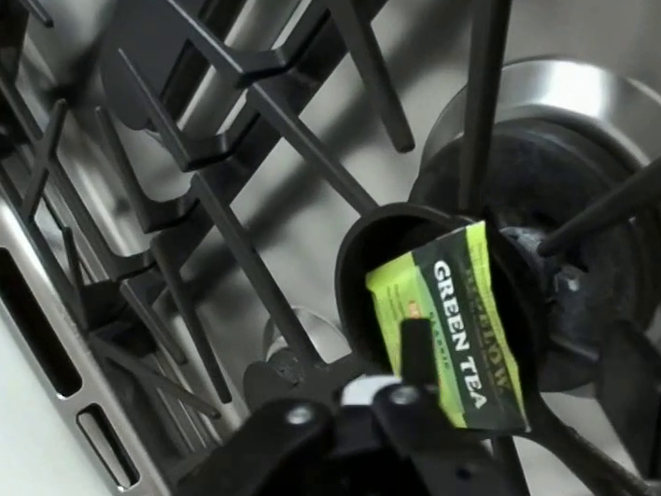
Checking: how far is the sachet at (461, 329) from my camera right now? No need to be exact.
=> 22 cm.
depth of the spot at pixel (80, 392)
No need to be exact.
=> 57 cm.
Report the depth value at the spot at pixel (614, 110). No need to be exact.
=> 26 cm.
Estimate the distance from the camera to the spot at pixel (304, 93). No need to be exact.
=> 32 cm.
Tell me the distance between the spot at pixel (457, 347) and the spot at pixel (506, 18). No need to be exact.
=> 11 cm.
